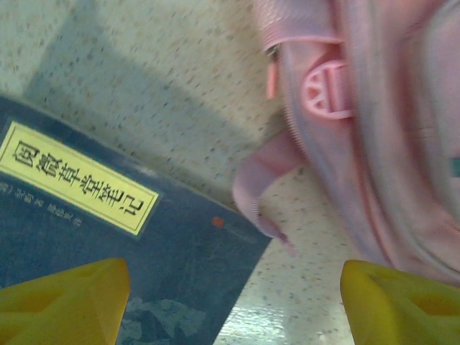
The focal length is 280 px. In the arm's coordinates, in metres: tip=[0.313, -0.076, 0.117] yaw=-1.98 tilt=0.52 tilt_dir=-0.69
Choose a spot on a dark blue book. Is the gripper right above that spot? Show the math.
Dark blue book: at (80, 204)
Spot straight below the gripper: (213, 229)
Offset right in the image ≈ -0.081 m
Offset up in the image ≈ 0.016 m
Image right, in the arm's axes = (cos(yaw), sin(yaw)) = (cos(-1.98), sin(-1.98)) = (-0.398, -0.917)
Image up, in the arm's axes = (-sin(yaw), cos(yaw)) = (0.917, -0.398)
Move = offset right * image right + offset up * image up = -0.081 * (-0.398, -0.917) + 0.016 * (0.917, -0.398) = (0.047, 0.068) m
Goal = tip + move = (0.313, -0.076) + (0.047, 0.068) = (0.360, -0.008) m
Distance to move = sqrt(0.047^2 + 0.068^2) = 0.083 m
Lined up (within 0.02 m)? 0.083 >= 0.02, so no
